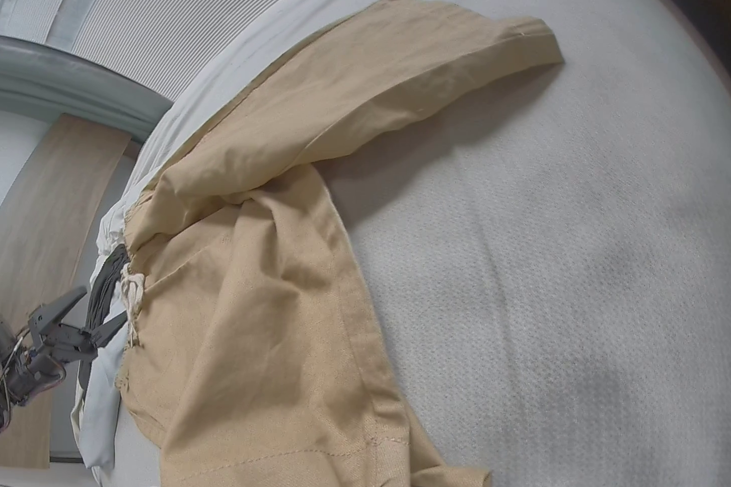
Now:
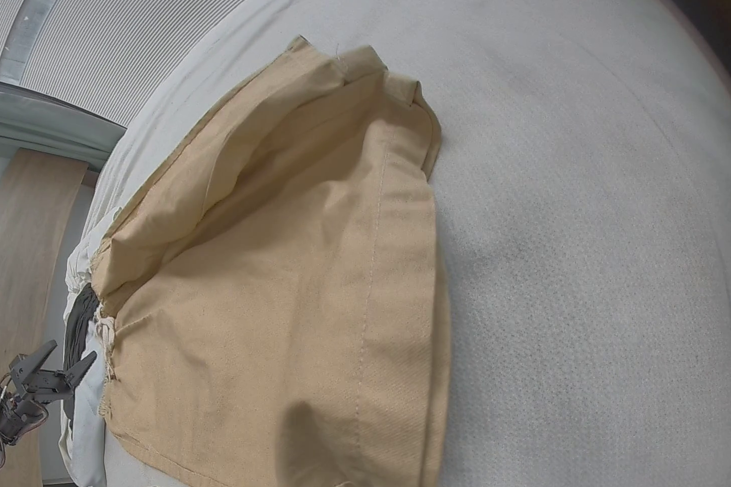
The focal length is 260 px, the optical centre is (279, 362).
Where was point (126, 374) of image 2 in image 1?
[152, 338]
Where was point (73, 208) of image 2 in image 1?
[112, 176]
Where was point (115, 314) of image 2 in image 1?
[146, 270]
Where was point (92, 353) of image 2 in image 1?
[122, 315]
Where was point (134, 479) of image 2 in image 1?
[145, 464]
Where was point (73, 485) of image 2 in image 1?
[80, 460]
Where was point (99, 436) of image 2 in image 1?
[112, 411]
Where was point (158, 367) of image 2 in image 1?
[195, 329]
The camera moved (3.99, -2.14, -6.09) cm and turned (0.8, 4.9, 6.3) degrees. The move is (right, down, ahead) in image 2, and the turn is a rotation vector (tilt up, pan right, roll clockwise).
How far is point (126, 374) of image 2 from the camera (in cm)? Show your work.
Same point in image 1: (152, 338)
Lens distortion: too large to triangulate
Estimated depth ≈ 31.4 cm
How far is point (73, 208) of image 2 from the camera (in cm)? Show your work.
Same point in image 1: (112, 176)
Lens distortion: too large to triangulate
Estimated depth ≈ 91.7 cm
